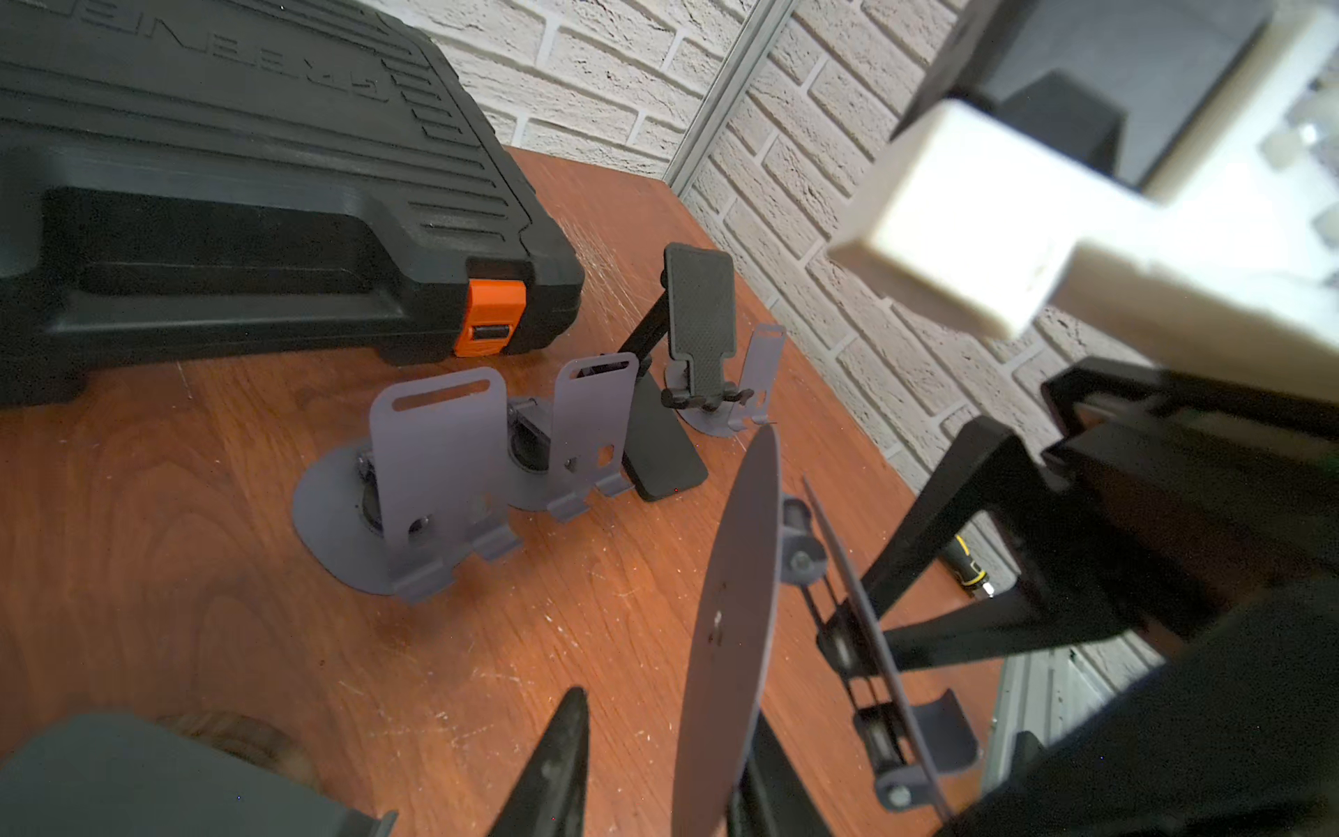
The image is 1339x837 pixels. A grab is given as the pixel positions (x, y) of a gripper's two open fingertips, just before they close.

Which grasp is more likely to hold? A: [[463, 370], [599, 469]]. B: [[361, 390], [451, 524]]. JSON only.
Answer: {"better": "B", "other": "slips"}

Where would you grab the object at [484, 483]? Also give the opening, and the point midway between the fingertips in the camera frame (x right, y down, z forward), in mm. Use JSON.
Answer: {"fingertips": [[326, 444], [510, 409]], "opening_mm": 75, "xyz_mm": [-97, -3, 200]}

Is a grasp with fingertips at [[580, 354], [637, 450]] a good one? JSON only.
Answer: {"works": true}

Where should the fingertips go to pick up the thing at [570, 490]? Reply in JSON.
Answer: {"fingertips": [[582, 358], [632, 448]]}

